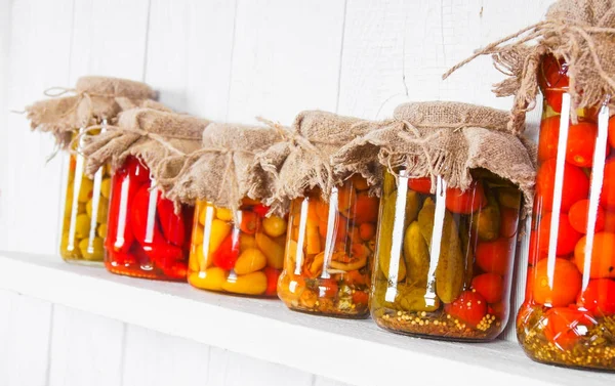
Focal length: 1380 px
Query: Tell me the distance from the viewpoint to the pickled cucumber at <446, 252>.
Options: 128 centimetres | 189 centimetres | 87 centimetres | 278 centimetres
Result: 87 centimetres
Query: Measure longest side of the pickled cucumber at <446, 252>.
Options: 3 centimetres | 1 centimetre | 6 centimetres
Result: 6 centimetres
